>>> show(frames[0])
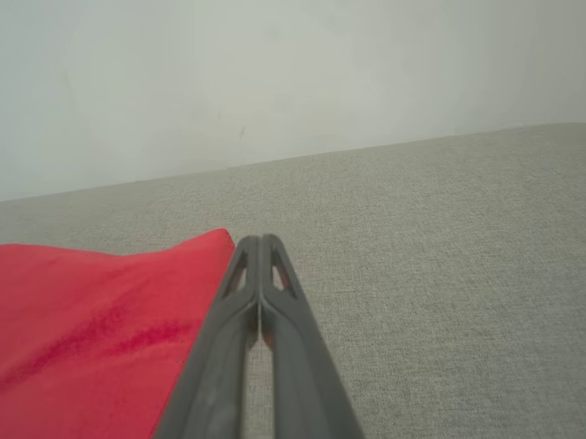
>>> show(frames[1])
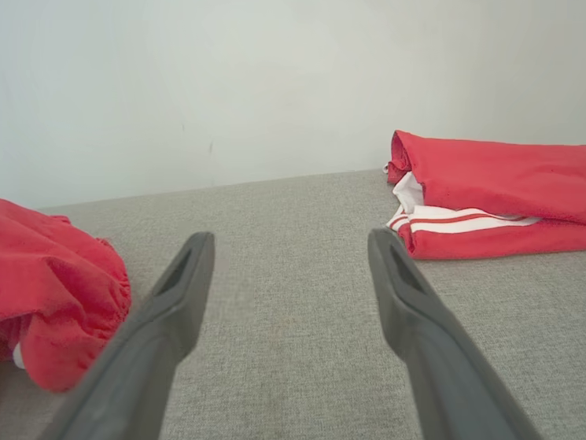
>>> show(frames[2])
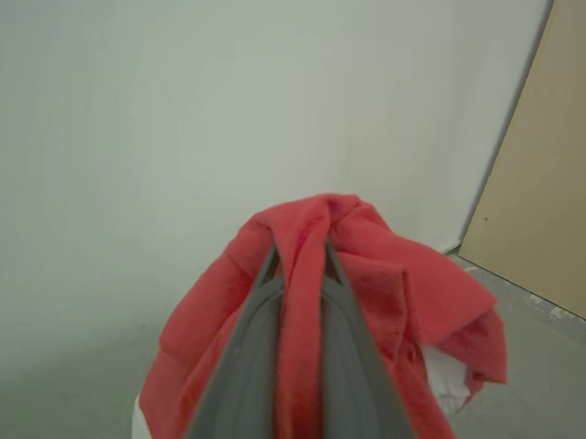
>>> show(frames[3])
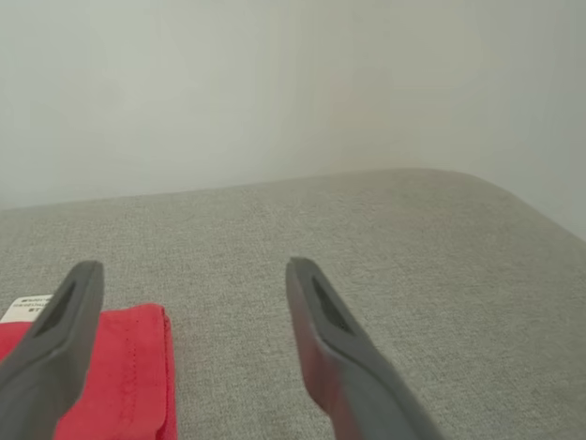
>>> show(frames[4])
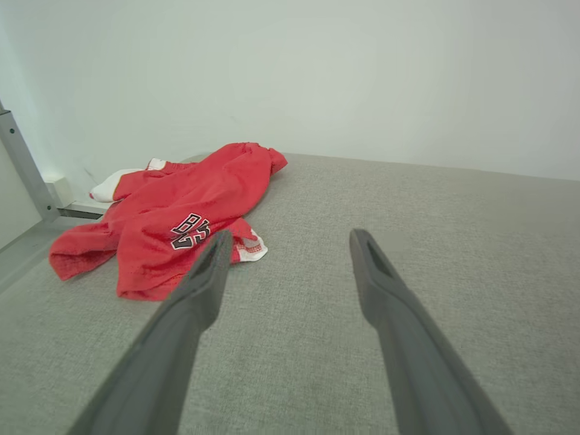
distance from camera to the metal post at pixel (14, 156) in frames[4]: 716 mm.
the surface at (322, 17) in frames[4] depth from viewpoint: 544 mm.
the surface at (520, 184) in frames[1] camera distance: 304 mm.
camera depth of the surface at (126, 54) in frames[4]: 643 mm.
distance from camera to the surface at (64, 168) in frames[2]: 311 mm.
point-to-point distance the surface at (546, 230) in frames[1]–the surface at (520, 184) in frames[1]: 51 mm.
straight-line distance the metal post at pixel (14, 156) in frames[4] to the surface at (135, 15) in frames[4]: 480 mm.
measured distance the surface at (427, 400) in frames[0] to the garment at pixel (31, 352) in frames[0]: 208 mm.
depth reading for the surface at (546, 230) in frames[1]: 269 mm.
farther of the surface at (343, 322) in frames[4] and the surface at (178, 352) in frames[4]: The surface at (343, 322) in frames[4].
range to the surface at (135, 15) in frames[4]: 602 mm.
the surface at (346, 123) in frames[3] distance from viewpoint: 537 mm.
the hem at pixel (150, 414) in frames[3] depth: 157 mm.
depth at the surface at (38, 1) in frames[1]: 502 mm.
